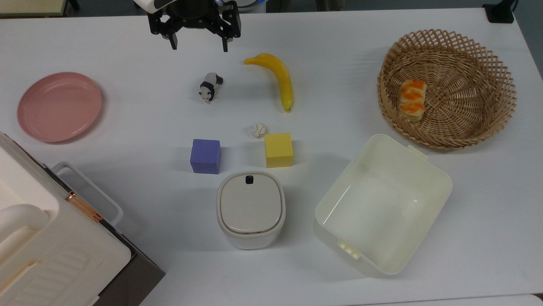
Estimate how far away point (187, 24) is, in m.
0.629
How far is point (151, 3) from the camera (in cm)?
49.7
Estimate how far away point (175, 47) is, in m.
0.693
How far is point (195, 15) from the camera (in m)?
0.576
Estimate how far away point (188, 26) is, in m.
0.634
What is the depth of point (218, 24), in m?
0.640
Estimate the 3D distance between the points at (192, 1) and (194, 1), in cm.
0.3
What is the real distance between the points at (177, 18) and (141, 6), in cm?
11.9
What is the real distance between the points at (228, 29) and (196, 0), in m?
0.111
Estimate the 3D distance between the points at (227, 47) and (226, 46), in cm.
0.2
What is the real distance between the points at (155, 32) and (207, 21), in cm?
9.9
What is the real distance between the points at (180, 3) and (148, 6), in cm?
6.5
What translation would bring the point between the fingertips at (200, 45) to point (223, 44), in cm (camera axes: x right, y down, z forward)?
4.6, 0.5, -2.2
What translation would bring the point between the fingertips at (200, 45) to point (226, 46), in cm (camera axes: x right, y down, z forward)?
5.0, 0.4, -1.0
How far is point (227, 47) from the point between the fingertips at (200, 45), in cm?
5.1
